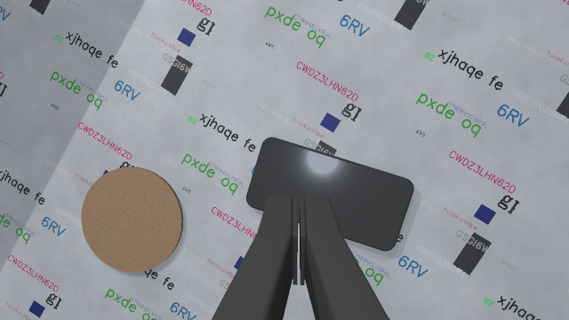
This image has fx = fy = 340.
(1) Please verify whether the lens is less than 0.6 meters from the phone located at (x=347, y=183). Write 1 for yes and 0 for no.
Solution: 1
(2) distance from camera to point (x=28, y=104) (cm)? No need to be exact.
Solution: 34 centimeters
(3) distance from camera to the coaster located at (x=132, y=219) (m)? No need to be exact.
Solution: 0.33 meters
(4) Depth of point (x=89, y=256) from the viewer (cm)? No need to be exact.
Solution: 34 centimeters
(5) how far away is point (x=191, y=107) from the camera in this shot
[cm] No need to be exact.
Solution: 33 centimeters
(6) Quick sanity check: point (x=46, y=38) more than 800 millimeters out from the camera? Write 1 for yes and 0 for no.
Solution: 0
